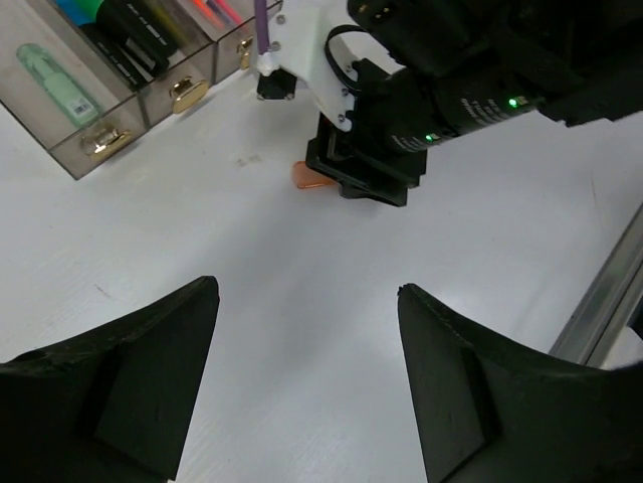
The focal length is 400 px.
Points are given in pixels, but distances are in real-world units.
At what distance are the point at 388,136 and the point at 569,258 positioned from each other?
0.347 meters

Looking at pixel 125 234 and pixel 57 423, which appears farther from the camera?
pixel 125 234

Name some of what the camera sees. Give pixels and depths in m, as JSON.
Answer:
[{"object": "pale green pen", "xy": [60, 85], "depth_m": 0.338}, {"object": "black marker", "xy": [136, 41], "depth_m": 0.356}, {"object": "bins", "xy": [152, 101], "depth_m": 0.329}]

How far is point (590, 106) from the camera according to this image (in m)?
0.182

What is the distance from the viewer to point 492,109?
220mm

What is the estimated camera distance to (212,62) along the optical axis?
1.159ft

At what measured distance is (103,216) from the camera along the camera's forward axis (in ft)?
1.126

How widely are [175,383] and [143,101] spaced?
280 mm

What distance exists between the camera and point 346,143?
0.277m

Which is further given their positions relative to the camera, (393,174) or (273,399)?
(273,399)

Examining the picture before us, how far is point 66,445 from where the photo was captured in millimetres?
67

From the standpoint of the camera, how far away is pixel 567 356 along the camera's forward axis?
1.506 feet

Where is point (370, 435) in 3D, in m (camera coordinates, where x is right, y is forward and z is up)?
(0.047, 0.377, -0.182)

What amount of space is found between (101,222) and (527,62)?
33.6 centimetres

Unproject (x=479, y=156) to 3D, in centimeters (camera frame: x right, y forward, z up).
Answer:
(19.1, 47.3, 10.7)

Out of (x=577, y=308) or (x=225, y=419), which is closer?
(x=225, y=419)

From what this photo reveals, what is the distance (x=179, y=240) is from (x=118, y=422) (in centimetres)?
29.4

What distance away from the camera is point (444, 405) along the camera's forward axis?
9.3 cm
